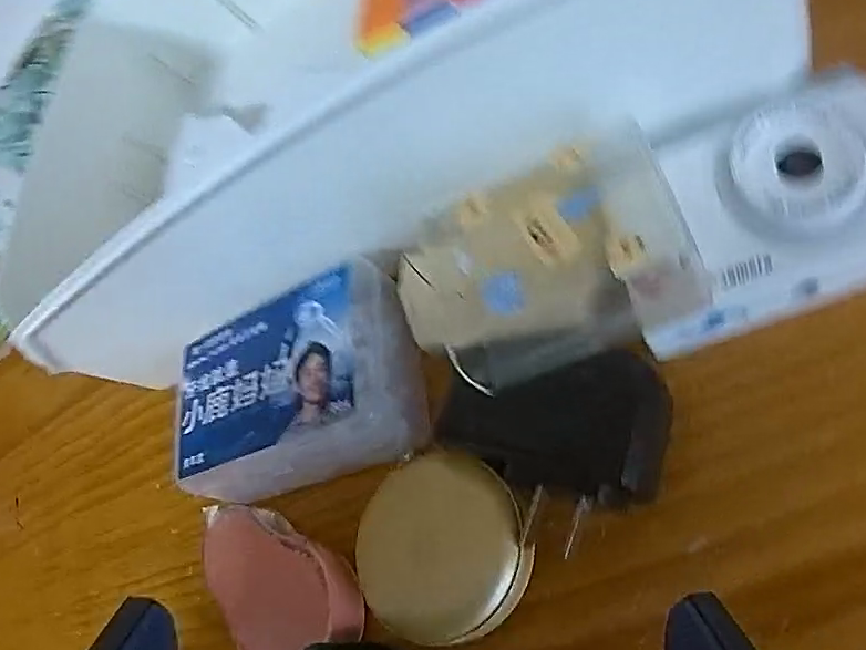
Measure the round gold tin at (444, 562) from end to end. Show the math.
Real size ≈ 5.3 cm
Opposite edges: (410, 462), (471, 641)
Size in pixels = √((471 − 410)² + (641 − 462)²) = 189 px
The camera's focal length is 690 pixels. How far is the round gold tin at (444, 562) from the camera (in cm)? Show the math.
Depth = focal length × real size / size in pixels = 690 × 5.3 / 189 = 19.3 cm
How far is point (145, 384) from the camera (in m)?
0.284
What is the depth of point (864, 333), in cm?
14.9
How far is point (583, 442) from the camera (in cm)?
15.8
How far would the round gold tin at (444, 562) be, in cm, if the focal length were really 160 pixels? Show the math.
Depth = focal length × real size / size in pixels = 160 × 5.3 / 189 = 4.5 cm
